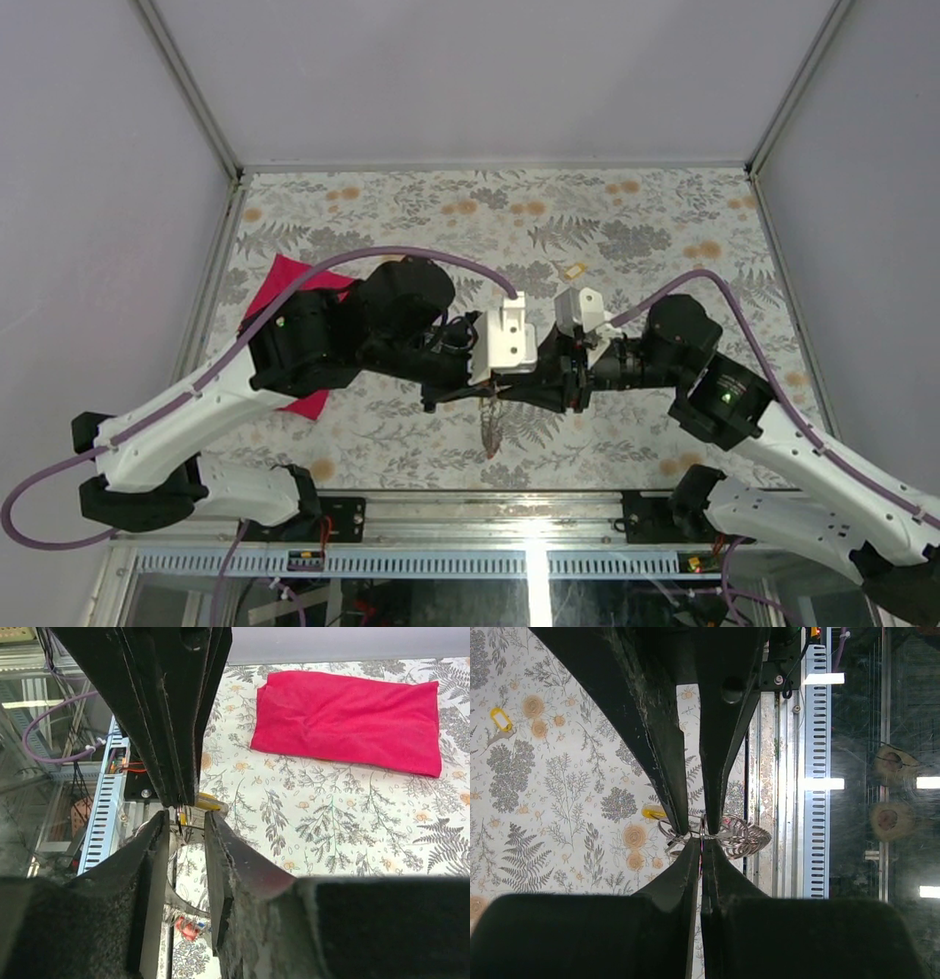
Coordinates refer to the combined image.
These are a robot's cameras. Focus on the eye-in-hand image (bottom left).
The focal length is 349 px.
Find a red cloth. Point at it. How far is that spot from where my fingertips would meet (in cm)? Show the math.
Where the fingertips would meet: pixel (187, 817), depth ≈ 14.9 cm
Red cloth: pixel (350, 717), depth ≈ 58.7 cm
Forward = object depth − fingertip depth = 58.7 − 14.9 = 43.8 cm
Right of the fingertips ≈ 27.5 cm
Down from the fingertips ≈ -11.5 cm
Total distance = √(forward² + right² + down²) = √(43.8² + 27.5² + (-11.5)²) = 53.0 cm
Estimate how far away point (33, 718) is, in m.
0.670
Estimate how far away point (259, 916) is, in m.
0.044
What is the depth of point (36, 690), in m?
0.721
